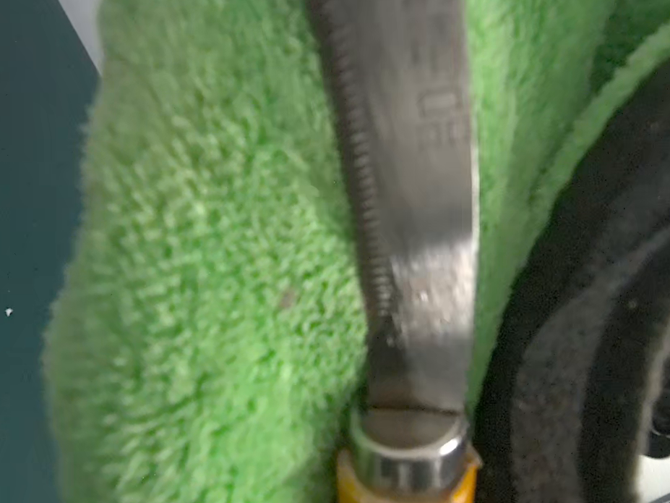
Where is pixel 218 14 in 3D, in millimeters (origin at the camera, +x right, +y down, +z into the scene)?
(-11, -21, 52)

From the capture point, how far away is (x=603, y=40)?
60mm

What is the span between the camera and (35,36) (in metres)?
0.482

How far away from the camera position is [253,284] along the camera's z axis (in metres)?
0.056

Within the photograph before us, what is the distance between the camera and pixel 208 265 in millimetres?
55

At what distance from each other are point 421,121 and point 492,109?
11 mm

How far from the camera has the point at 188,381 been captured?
0.057 meters

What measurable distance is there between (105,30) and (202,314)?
0.029 meters

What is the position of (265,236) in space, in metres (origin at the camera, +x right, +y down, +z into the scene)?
(-0.007, -0.001, 0.055)

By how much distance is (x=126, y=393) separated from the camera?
0.190 feet

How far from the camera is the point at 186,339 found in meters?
0.056

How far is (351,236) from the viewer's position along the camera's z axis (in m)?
0.057

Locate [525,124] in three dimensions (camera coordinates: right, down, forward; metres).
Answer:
(0.024, -0.015, 0.060)

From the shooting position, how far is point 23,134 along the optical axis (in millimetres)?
407

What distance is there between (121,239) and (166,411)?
0.019 m

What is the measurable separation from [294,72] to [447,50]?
0.052 feet
